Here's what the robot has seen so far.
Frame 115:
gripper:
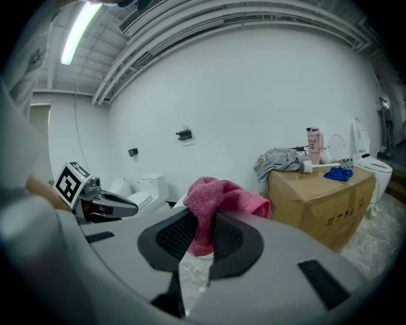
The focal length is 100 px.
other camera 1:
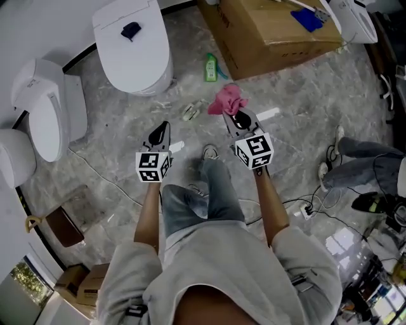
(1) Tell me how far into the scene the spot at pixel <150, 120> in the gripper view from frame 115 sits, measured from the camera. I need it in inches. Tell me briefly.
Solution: It's roughly 50.5 inches from the lens.
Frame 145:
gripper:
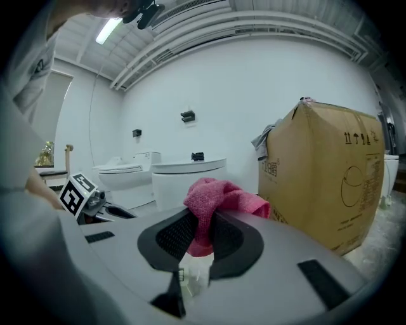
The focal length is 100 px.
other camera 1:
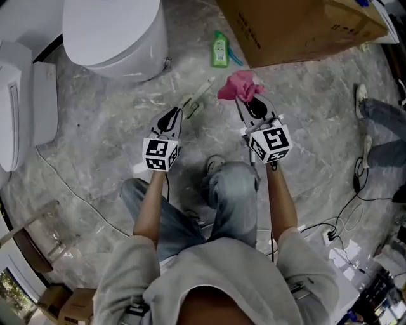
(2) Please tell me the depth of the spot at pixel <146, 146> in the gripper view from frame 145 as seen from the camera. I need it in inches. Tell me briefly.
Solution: Estimated at 58.8 inches.
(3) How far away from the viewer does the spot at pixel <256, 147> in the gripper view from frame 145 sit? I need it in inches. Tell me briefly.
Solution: I'd estimate 24.5 inches.
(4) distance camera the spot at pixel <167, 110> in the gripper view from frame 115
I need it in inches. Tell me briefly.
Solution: Maybe 45.8 inches.
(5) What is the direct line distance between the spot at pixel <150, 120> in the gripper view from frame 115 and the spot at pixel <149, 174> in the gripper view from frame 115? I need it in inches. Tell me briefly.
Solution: Just about 31.8 inches.
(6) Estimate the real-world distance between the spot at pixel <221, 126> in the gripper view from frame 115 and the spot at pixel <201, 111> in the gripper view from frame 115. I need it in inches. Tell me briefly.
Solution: ~11.6 inches
